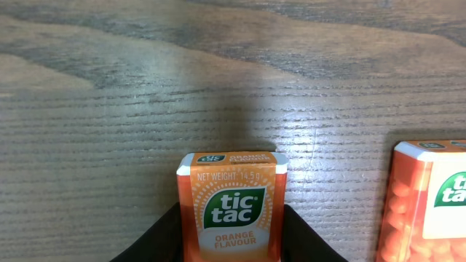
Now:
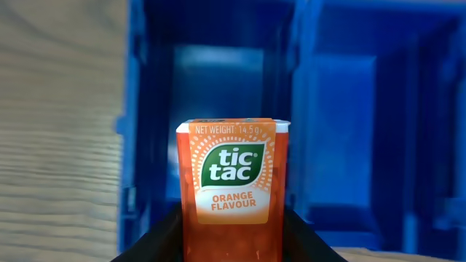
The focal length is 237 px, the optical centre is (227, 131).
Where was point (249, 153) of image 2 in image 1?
moved
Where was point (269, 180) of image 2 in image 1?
moved
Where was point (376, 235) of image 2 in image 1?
out of view
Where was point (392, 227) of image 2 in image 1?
out of view
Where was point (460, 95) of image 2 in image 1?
out of view
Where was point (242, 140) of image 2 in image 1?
moved
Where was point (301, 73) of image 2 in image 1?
out of view
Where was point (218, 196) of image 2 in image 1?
moved
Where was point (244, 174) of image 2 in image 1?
moved
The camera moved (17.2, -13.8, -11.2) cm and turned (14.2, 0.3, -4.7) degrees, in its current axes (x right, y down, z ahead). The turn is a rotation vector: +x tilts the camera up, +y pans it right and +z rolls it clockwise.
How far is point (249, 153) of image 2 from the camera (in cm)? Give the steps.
In image 1: it moved, so can't triangulate
Depth by eye ≈ 7.6 cm
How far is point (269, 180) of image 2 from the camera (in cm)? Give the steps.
In image 1: it moved, so can't triangulate
Depth by eye ≈ 7.7 cm
